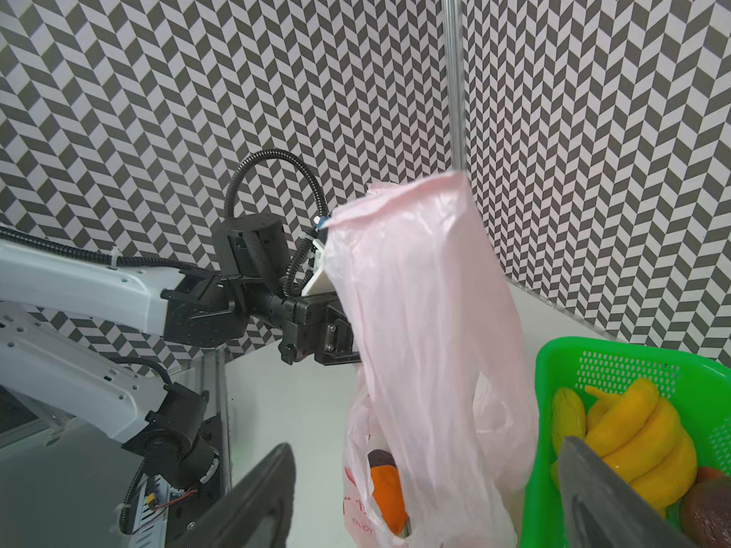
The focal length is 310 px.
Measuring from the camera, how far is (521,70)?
57.7 centimetres

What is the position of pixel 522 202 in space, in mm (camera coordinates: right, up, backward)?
(373, 156, -675)

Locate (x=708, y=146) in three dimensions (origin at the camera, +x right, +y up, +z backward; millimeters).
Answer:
(456, 162, -344)

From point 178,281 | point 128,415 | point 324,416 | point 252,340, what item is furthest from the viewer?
point 252,340

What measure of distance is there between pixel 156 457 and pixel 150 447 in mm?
19

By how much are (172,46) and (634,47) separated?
0.733 m

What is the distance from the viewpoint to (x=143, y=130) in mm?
620

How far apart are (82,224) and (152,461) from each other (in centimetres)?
42.8

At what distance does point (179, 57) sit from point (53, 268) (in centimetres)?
42.0

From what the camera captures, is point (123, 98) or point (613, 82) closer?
point (613, 82)

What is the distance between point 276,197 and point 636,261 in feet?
2.394

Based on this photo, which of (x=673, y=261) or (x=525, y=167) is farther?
(x=525, y=167)

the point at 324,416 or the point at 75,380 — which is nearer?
the point at 75,380

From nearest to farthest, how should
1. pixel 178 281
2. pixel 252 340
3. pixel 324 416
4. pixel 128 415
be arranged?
1. pixel 178 281
2. pixel 128 415
3. pixel 324 416
4. pixel 252 340

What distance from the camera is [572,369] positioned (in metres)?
0.448

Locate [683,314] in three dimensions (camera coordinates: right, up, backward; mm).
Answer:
(520, -61, -421)

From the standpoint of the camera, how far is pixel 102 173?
24.60 inches

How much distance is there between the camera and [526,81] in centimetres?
57.6

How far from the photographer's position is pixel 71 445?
0.663m

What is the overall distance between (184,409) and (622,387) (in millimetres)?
656

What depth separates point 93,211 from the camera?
0.642 meters

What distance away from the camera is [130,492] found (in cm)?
53.3

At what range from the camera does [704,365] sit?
342 mm
